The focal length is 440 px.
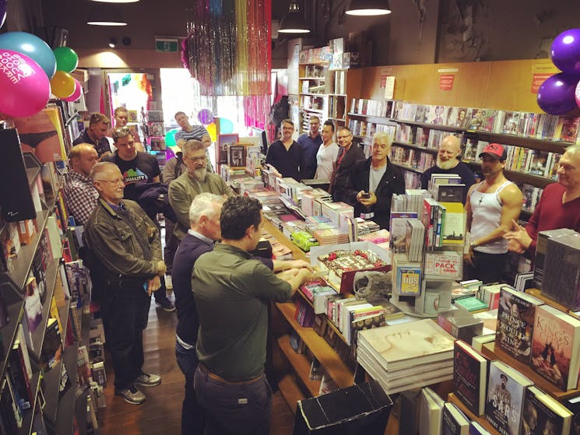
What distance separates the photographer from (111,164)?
129 inches

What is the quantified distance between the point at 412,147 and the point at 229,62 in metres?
3.94

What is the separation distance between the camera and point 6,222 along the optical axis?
2.03 m

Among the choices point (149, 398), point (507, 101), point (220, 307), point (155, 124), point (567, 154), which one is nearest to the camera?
point (220, 307)

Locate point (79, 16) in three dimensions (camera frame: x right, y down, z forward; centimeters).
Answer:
(-458, -436, 951)

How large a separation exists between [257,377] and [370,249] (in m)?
1.19

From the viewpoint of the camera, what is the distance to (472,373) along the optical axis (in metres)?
1.69

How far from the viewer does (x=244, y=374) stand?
228cm

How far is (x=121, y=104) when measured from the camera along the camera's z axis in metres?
10.3

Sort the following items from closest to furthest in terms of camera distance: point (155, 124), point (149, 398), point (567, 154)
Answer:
point (567, 154), point (149, 398), point (155, 124)

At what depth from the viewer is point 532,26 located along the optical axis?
5.38 meters

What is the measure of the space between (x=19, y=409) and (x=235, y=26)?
407cm

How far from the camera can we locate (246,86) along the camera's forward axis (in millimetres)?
4875

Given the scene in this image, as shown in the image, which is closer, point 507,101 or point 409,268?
point 409,268

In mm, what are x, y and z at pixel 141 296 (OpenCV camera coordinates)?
(-1195, 638, 3518)

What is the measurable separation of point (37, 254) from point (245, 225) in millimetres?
1367

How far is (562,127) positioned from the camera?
15.0ft

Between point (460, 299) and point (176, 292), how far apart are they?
5.53 ft

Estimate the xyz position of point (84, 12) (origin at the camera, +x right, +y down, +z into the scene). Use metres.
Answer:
(-4.45, -4.43, 9.47)

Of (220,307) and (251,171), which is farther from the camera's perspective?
(251,171)

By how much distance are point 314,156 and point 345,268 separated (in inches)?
180

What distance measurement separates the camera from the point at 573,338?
4.78 ft
